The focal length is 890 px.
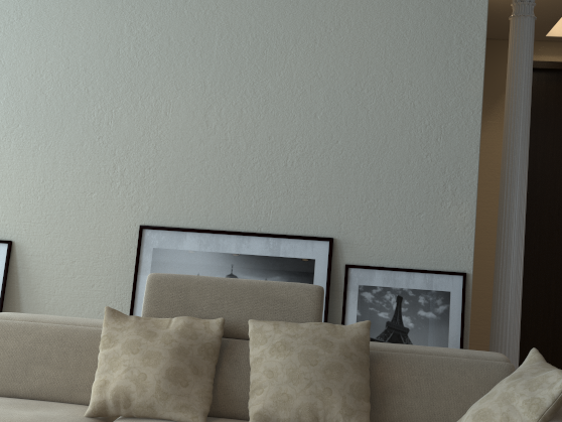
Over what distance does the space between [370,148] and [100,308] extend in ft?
6.27

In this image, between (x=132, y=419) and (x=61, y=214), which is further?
(x=61, y=214)

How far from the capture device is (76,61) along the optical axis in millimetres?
5516

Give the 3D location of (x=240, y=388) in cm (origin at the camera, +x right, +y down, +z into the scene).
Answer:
(-17, 73, 369)

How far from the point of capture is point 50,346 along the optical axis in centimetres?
383

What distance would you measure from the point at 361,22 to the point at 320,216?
3.87 ft

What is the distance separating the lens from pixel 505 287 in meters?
5.61

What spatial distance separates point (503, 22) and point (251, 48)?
2.97 meters

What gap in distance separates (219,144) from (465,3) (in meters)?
1.68

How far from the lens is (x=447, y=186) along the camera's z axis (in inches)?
207

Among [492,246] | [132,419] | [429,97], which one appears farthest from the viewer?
[492,246]

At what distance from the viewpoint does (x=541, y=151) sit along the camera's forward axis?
8.14 meters

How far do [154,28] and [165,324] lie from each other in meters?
2.36

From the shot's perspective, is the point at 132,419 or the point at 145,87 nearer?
the point at 132,419

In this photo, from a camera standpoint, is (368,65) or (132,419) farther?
(368,65)

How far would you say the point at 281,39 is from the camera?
5.38 meters

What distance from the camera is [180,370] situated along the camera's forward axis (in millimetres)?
3585

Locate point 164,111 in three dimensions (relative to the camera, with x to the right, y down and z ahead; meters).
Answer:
(-0.71, -0.61, 5.45)

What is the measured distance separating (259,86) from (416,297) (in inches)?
61.6

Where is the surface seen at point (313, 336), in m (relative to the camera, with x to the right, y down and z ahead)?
(0.13, 0.51, 3.64)

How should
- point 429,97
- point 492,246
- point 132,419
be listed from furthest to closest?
point 492,246 → point 429,97 → point 132,419

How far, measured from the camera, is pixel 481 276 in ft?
26.6

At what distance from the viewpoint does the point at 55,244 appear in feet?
18.1
